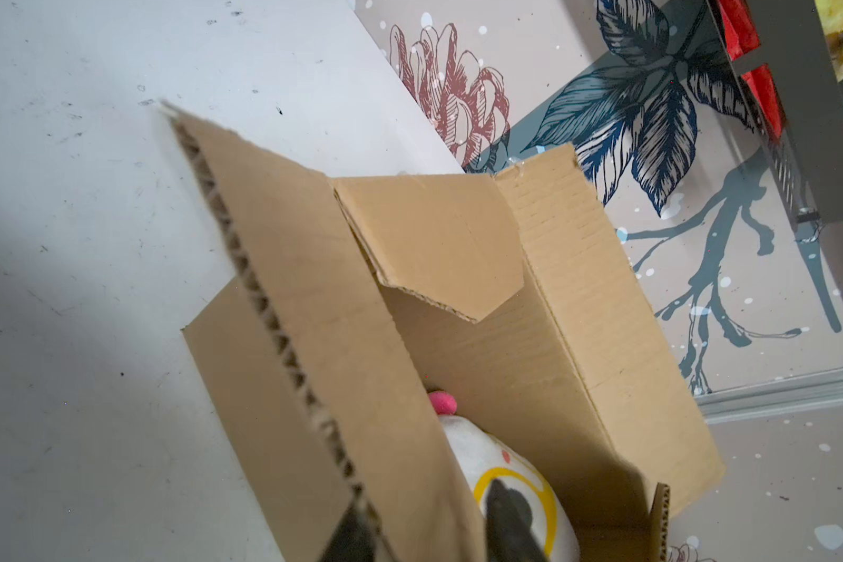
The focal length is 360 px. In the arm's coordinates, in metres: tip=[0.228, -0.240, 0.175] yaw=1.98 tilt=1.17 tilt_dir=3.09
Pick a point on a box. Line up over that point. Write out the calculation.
Box: pixel (458, 283)
Spot straight below the gripper: (203, 501)
Error right in the image ≈ 0.024 m
Error up in the image ≈ 0.073 m
Image right, in the arm's axes = (cos(yaw), sin(yaw)) = (cos(1.98), sin(1.98)) = (-0.398, 0.917)
Image up, in the arm's axes = (-sin(yaw), cos(yaw)) = (-0.917, -0.398)
Move = error right × image right + error up × image up = 0.024 × (-0.398, 0.917) + 0.073 × (-0.917, -0.398) = (-0.076, -0.007) m
Goal = tip + move = (0.228, -0.240) + (-0.076, -0.007) = (0.152, -0.247) m
Length of the move = √((-0.076)² + (-0.007)²) = 0.076 m
Lined up before moving (within 0.02 m)? 0.076 ≥ 0.02, so no
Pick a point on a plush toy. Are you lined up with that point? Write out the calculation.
Plush toy: pixel (486, 459)
Spot straight below the gripper: (203, 501)
Error right in the image ≈ 0.122 m
Error up in the image ≈ 0.019 m
Image right, in the arm's axes = (cos(yaw), sin(yaw)) = (cos(1.98), sin(1.98)) = (-0.398, 0.917)
Image up, in the arm's axes = (-sin(yaw), cos(yaw)) = (-0.917, -0.398)
Move = error right × image right + error up × image up = 0.122 × (-0.398, 0.917) + 0.019 × (-0.917, -0.398) = (-0.066, 0.104) m
Goal = tip + move = (0.228, -0.240) + (-0.066, 0.104) = (0.162, -0.136) m
Length of the move = √((-0.066)² + 0.104²) = 0.123 m
Lined up (within 0.02 m)? 0.123 ≥ 0.02, so no
